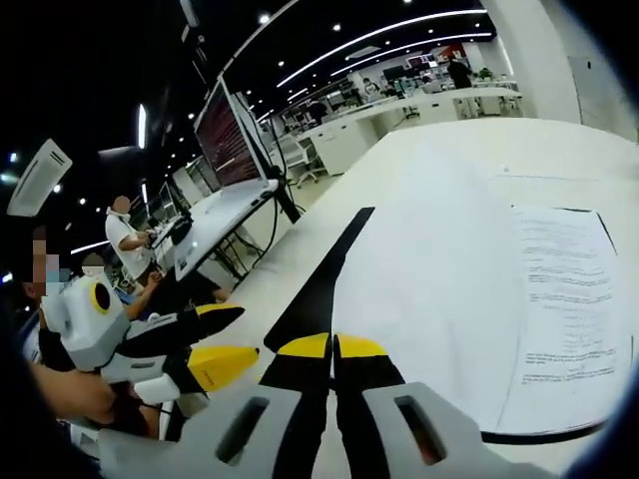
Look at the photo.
* **the spot at pixel (316, 219) / the sheet at (429, 250) distance:** 29.2 cm.
* **the spot at pixel (317, 168) depth from viewpoint:** 313.5 cm.
* **sensor-to-sheet at (429, 250) distance:** 25.5 cm.
* **Euclidean distance the spot at pixel (319, 171) to the spot at pixel (369, 143):** 99.3 cm.
* **real distance the spot at pixel (317, 168) to the spot at pixel (358, 233):** 301.4 cm.
* **the spot at pixel (319, 171) distance from lens:** 311.8 cm.
